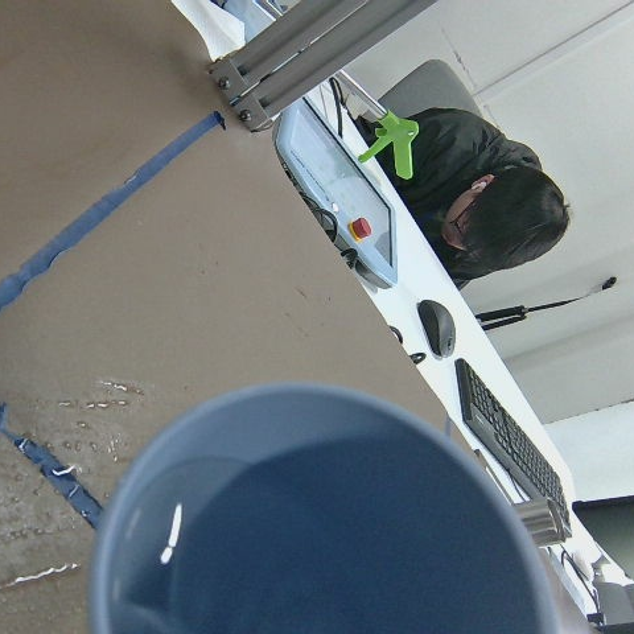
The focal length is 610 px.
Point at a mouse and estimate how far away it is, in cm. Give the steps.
Pixel: (435, 317)
Edge pixels: (430, 300), (448, 354)
Apparent size = √((448 - 430)² + (354 - 300)²) = 57 px
True size ≈ 9.6 cm
Distance from the camera = focal length · true size / apparent size = 610 · 9.6 / 57 = 102.7 cm
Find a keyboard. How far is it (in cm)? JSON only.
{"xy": [490, 423], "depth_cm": 106.3}
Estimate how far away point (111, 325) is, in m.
0.323
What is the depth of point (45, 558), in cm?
24.4
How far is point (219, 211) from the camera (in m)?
0.457
